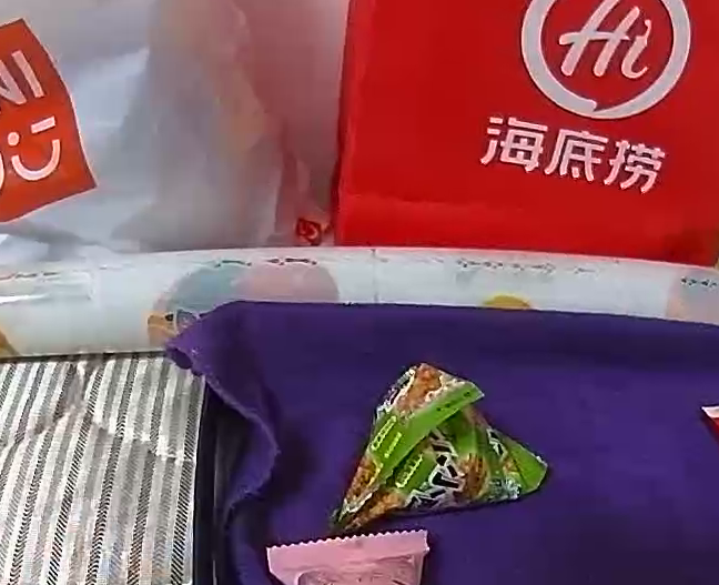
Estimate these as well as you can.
- What depth does the camera see the surface at (327, 164) at?
Options: 26.1 inches | 40.3 inches | 17.0 inches
- 17.0 inches
- What's the distance to the surface at (447, 582) from the camera position?
Options: 18.7 inches | 8.5 inches
- 8.5 inches
- How far does the camera sit from the surface at (94, 293)?
Options: 11.1 inches | 5.1 inches | 2.3 inches | 24.3 inches
- 11.1 inches
- Does the surface at (50, 467) fall at a range of less than 4.4 inches from the camera?
Options: Yes | No
- No
- What's the depth of the surface at (59, 302) in this frame?
Options: 11.0 inches | 5.6 inches
- 11.0 inches
- I need to know if the surface at (401, 581) is closer than 20 inches to the camera.
Options: Yes | No
- Yes
- Give the depth of the surface at (60, 568) relative to the camera.
Options: 17.2 inches | 8.4 inches
- 8.4 inches
